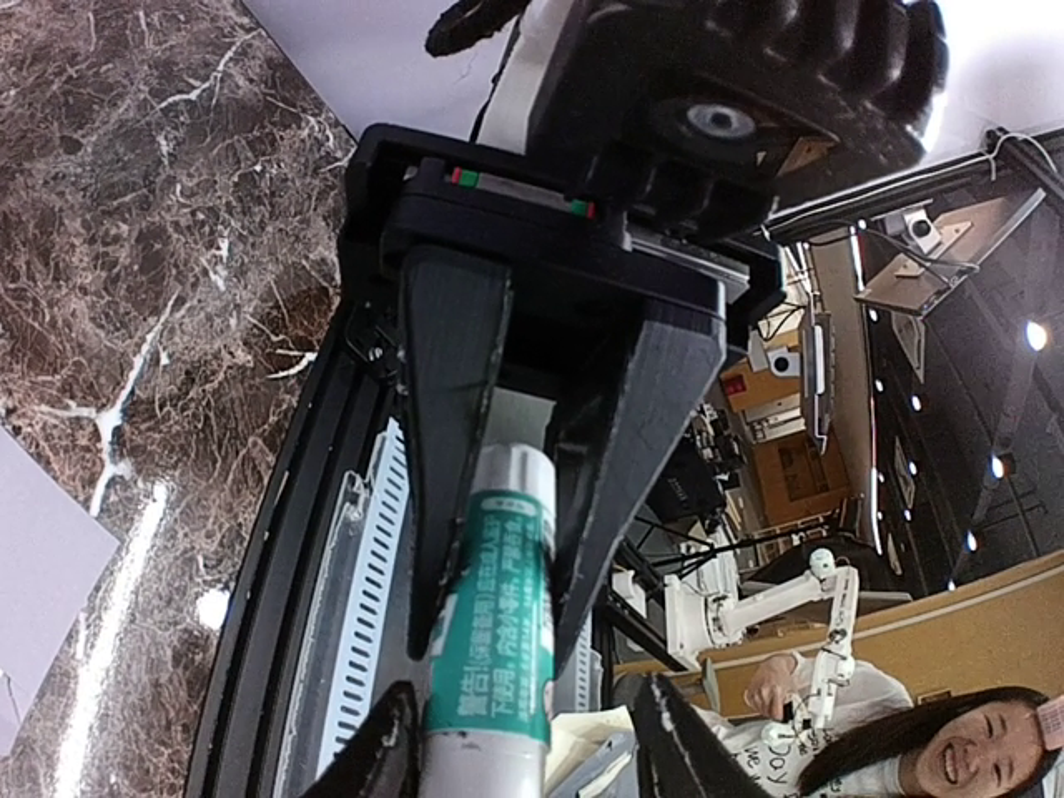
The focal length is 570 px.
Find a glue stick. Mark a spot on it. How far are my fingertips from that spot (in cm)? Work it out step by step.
Where the fingertips would meet: pixel (531, 703), depth: about 9.2 cm
Glue stick: pixel (492, 639), depth: about 9.2 cm
Forward = object depth - fingertip depth = 9.2 - 9.2 = 0.0 cm
Right of the fingertips: about -0.7 cm
Down from the fingertips: about -1.3 cm
Distance = sqrt(forward^2 + right^2 + down^2) = sqrt(0.0^2 + (-0.7)^2 + (-1.3)^2) = 1.5 cm
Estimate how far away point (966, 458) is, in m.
3.886
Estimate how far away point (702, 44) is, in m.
0.043
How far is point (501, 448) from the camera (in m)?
0.117
